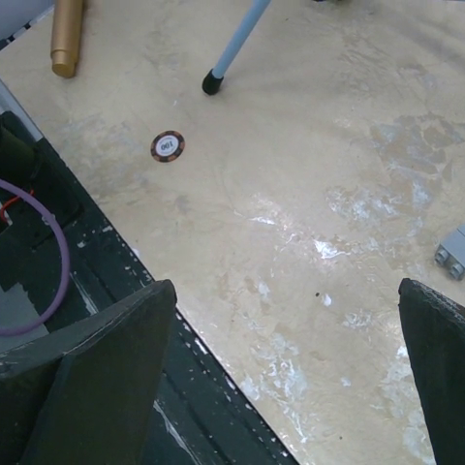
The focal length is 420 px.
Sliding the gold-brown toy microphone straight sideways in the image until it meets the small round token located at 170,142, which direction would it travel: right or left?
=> right
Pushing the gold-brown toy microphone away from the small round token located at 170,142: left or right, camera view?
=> left
